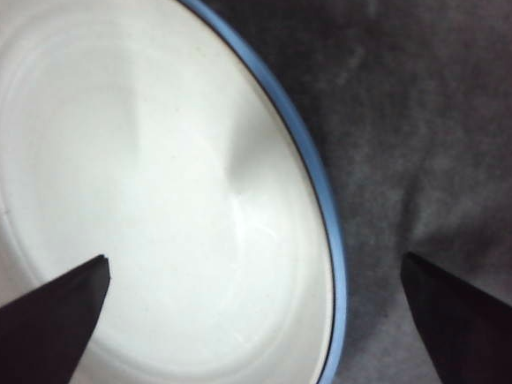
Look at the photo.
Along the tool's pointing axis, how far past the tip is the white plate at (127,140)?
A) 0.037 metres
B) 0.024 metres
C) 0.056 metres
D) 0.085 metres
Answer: C) 0.056 metres
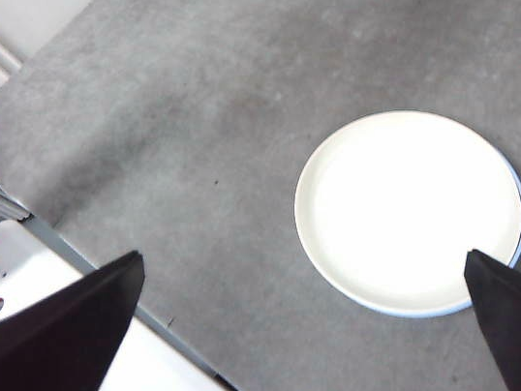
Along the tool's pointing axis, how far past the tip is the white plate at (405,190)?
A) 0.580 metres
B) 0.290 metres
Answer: B) 0.290 metres
